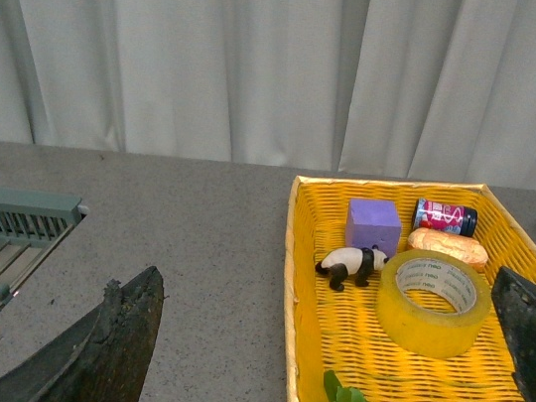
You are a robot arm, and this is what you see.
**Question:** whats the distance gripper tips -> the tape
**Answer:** About 32.2 cm.

